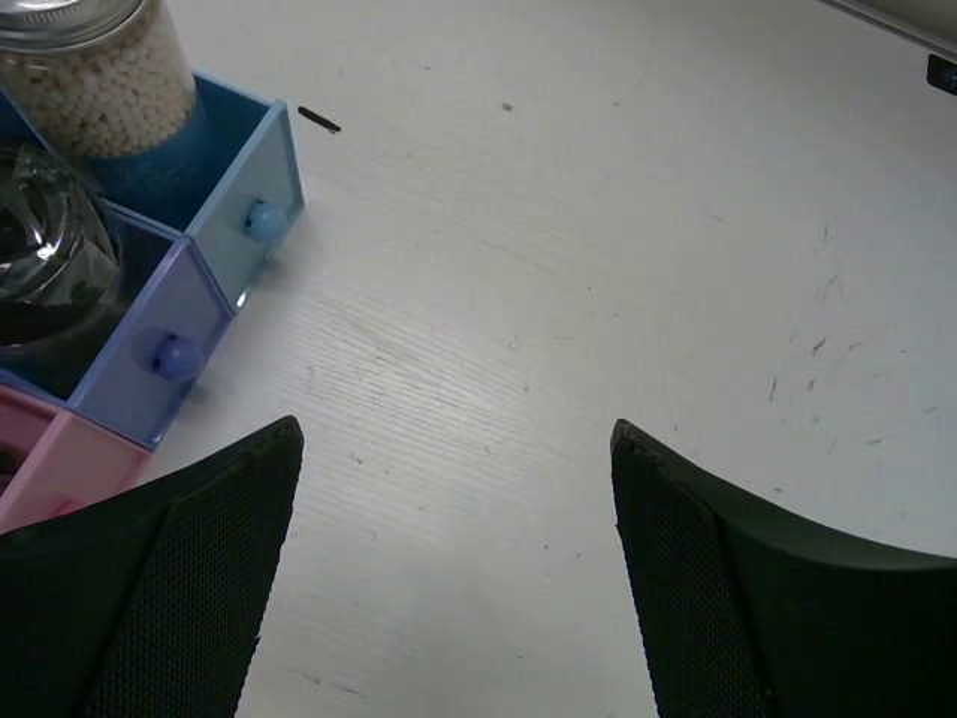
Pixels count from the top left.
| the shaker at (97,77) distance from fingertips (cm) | 15.4 |
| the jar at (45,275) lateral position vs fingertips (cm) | 12.3 to the left |
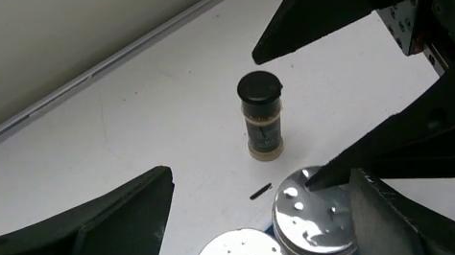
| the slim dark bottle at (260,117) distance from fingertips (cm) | 21.2 |
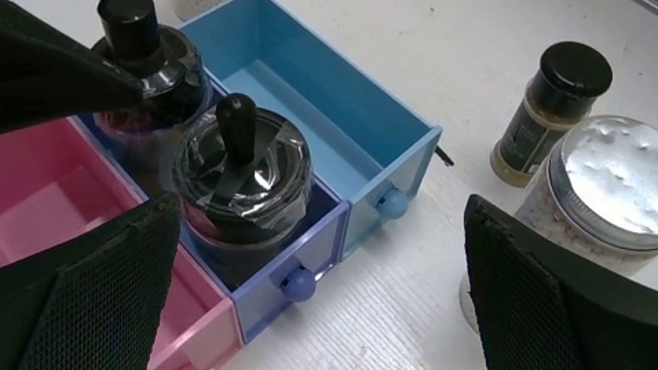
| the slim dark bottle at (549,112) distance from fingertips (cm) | 21.5 |
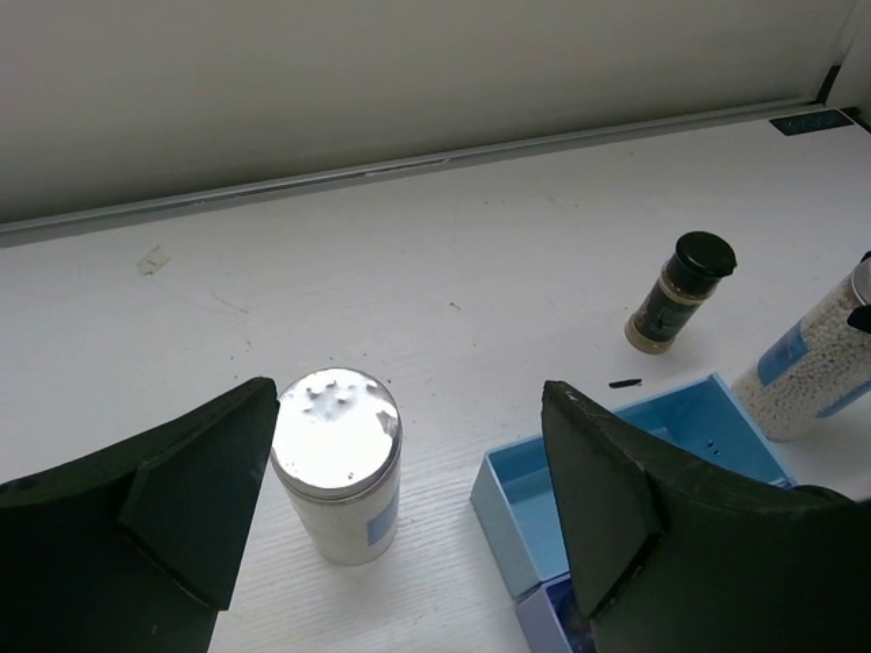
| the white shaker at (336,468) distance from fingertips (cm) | 8.6 |
